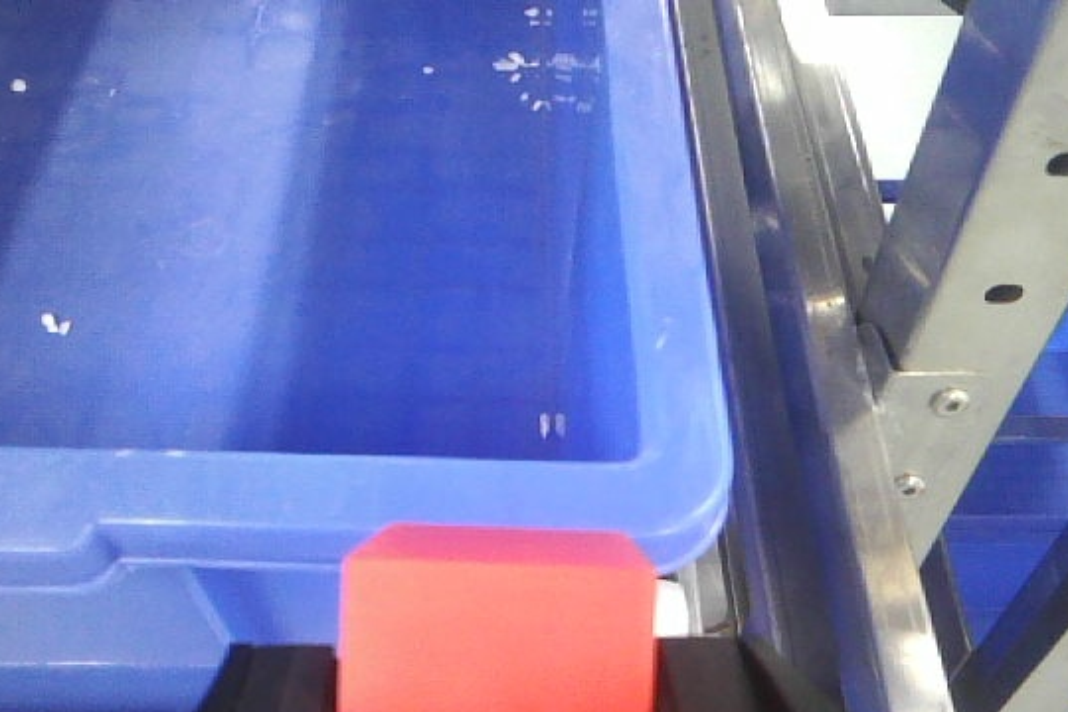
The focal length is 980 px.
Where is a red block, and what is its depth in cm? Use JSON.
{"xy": [499, 647], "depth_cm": 10.0}
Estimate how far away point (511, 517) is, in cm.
18.0
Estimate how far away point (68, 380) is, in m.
0.402
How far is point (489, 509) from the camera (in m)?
0.179
